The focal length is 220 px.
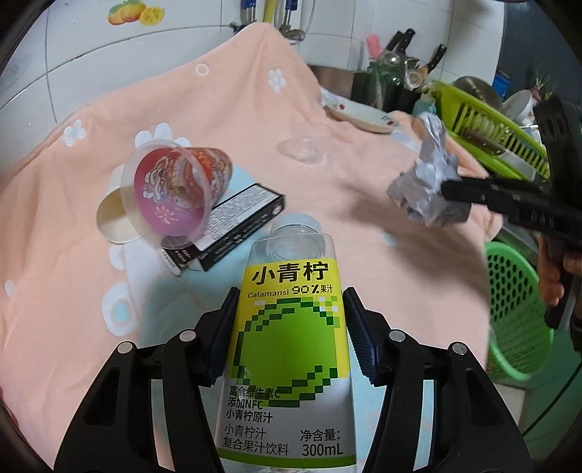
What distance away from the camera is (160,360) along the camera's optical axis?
0.06 meters

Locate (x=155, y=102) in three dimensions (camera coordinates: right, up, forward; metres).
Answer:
(-0.201, 0.193, 0.239)

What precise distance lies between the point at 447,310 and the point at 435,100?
22.94 inches

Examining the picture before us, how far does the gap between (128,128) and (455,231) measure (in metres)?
0.47

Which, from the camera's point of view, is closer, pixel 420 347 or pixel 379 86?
pixel 420 347

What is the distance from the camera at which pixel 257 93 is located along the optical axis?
340 mm

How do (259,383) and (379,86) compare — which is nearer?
(259,383)

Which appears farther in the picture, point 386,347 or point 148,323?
point 148,323

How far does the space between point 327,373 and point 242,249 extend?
6.08 inches

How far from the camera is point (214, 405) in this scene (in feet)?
0.37

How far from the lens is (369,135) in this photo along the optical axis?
40.4cm

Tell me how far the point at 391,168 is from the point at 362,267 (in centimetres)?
20.4

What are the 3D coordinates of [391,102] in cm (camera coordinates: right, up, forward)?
(30.4, 40.7, 55.8)

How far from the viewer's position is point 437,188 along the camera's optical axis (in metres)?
0.15

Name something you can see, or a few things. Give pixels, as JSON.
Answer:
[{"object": "clear bottle", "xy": [287, 345]}]

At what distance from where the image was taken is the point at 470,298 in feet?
0.59

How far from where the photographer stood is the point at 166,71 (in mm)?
244

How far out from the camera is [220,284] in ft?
0.59
